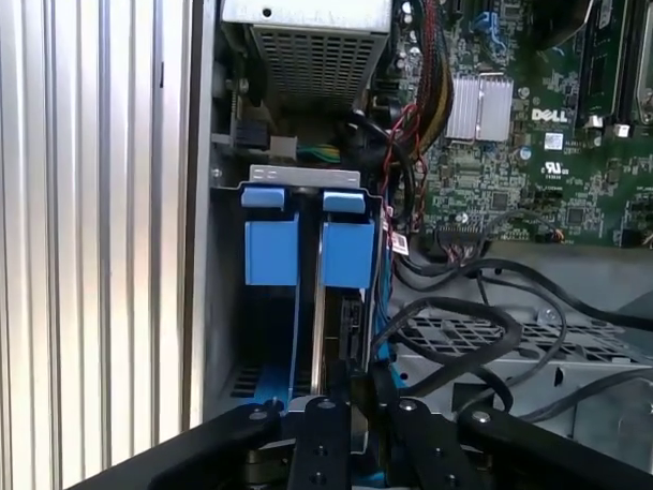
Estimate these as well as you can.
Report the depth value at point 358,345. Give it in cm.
18.2 centimetres

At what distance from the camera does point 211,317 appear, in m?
0.185 metres

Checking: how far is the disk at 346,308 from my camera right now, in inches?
7.1 inches

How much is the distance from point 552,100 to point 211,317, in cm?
28.0 centimetres

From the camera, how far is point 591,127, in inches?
11.6 inches

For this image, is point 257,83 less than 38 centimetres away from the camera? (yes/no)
Yes

